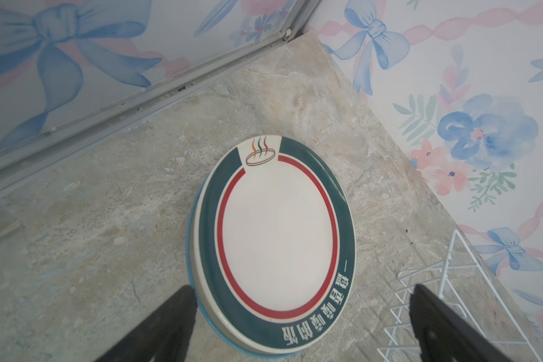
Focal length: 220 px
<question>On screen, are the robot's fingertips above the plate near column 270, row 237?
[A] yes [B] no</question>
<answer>B</answer>
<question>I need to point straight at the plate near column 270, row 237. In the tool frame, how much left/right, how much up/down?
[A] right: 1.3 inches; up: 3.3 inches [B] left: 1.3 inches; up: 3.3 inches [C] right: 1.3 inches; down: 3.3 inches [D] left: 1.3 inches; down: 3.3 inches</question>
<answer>D</answer>
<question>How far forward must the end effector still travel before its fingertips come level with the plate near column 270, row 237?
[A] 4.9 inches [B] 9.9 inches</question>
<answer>A</answer>
